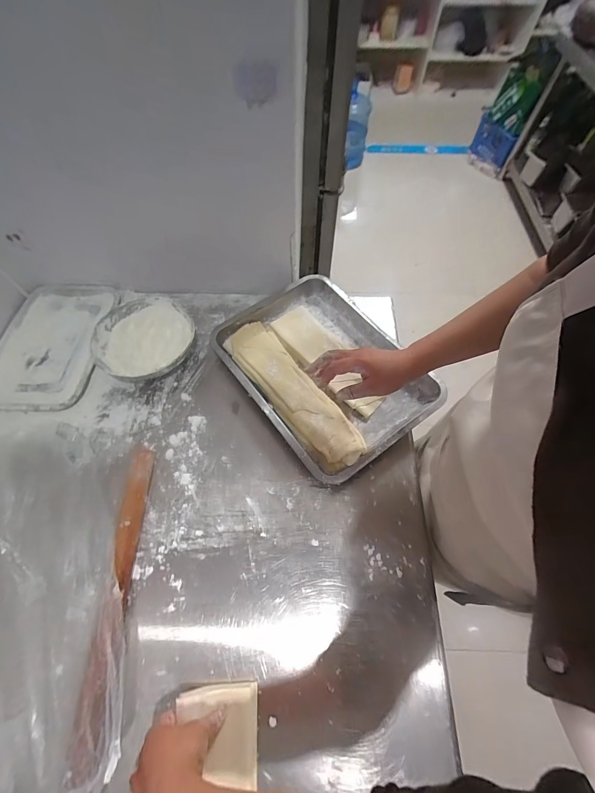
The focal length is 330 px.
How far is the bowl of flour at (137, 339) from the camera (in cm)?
64.7
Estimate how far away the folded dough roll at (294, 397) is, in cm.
61.0
